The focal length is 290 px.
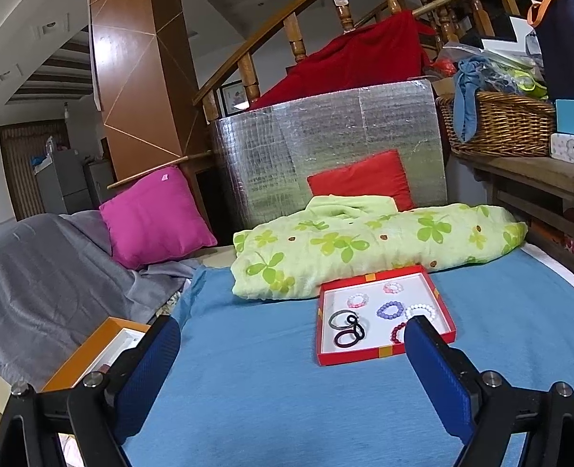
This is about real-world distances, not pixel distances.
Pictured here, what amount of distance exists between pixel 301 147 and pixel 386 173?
382 millimetres

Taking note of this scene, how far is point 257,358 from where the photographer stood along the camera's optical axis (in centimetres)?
57.0

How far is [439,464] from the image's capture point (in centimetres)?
26.0

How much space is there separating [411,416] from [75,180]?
4.781 m

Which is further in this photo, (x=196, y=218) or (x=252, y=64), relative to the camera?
(x=252, y=64)

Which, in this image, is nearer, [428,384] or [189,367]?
[428,384]

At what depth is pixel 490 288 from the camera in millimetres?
558

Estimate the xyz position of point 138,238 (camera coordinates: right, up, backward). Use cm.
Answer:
(-52.2, -1.5, -93.0)

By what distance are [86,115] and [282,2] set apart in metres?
3.703

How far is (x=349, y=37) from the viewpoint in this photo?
1.035 meters

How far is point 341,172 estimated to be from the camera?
1.210m

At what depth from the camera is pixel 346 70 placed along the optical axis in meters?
1.094

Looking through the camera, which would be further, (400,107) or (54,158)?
(54,158)

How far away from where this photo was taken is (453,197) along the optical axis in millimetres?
1217

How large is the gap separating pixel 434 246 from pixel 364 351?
1.116ft

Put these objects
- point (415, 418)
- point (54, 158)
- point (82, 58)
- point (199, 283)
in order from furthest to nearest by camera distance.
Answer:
point (54, 158) > point (82, 58) > point (199, 283) > point (415, 418)

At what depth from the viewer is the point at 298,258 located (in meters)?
0.735

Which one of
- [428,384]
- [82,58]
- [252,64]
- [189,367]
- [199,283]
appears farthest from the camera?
[82,58]

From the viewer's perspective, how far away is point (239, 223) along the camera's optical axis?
1.401 metres

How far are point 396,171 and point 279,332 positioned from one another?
2.812 ft

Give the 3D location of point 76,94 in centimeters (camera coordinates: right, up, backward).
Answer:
(-354.6, 234.8, -354.6)

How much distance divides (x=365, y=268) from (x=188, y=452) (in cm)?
56.2

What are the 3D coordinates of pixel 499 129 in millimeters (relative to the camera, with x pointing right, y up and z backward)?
(672, 334, -704)
